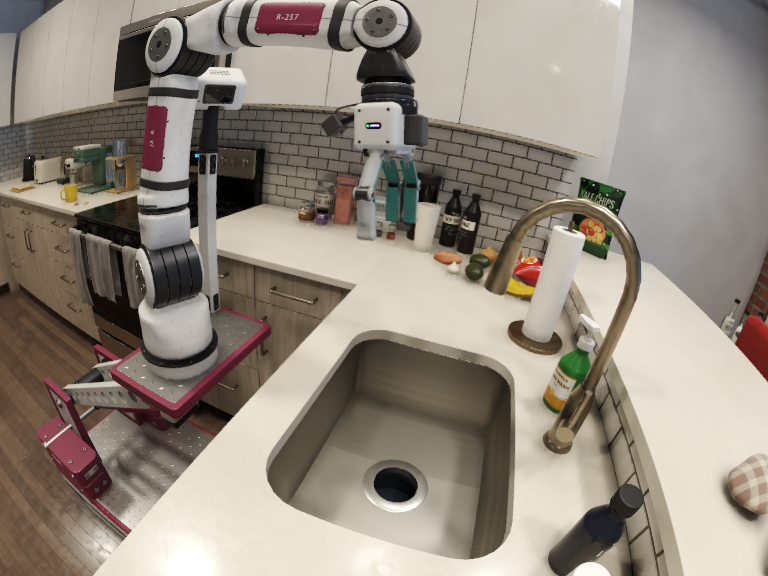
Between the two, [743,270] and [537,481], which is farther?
[743,270]

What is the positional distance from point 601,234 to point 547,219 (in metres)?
0.27

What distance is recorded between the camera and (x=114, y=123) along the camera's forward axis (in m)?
1.83

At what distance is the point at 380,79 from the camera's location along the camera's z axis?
0.36 m

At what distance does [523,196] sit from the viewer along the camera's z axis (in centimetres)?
138.1

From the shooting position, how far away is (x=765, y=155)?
1147 mm

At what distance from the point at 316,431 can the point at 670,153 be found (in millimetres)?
2025

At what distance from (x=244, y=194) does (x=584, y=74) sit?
1537 millimetres

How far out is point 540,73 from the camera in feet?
2.98

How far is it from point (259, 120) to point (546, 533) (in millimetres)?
1845

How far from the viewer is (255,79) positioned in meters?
1.16

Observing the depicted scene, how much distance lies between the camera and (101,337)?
159.6cm

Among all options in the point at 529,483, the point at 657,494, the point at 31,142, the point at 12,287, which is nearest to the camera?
the point at 657,494

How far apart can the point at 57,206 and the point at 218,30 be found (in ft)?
6.07

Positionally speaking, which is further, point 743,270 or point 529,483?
point 743,270

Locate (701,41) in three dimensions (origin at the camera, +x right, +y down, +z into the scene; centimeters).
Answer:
(168.1, -130.5, 107.4)

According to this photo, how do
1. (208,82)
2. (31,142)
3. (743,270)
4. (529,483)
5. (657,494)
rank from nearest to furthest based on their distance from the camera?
(657,494) → (529,483) → (208,82) → (743,270) → (31,142)

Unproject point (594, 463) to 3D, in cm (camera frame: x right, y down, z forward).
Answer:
(35.6, 29.7, 49.5)

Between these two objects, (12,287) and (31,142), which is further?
(31,142)

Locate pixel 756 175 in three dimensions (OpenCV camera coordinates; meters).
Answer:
(2.115, -0.639, 1.215)

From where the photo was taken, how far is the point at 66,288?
164.3 centimetres

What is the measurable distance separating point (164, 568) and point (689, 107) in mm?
2431

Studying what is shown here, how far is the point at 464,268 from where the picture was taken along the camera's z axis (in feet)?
4.12
